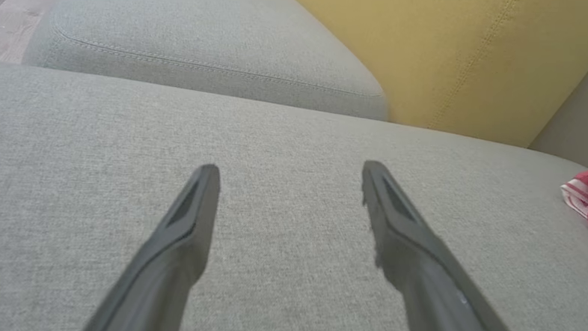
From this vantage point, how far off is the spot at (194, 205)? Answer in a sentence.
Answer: The image puts the spot at (194, 205) at a depth of 8.3 centimetres.
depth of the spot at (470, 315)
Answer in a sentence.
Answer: The scene depth at the spot at (470, 315) is 6.1 centimetres.
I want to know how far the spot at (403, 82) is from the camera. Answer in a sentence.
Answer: Seen from the camera, the spot at (403, 82) lies at a depth of 68.2 centimetres.
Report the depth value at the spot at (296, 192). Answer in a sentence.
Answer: The camera's distance to the spot at (296, 192) comes out to 24.5 centimetres.
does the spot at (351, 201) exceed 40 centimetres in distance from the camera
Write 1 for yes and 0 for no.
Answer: 0
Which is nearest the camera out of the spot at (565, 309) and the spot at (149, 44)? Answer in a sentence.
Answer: Looking at the spot at (565, 309) and the spot at (149, 44), the camera sits closer to the spot at (565, 309).
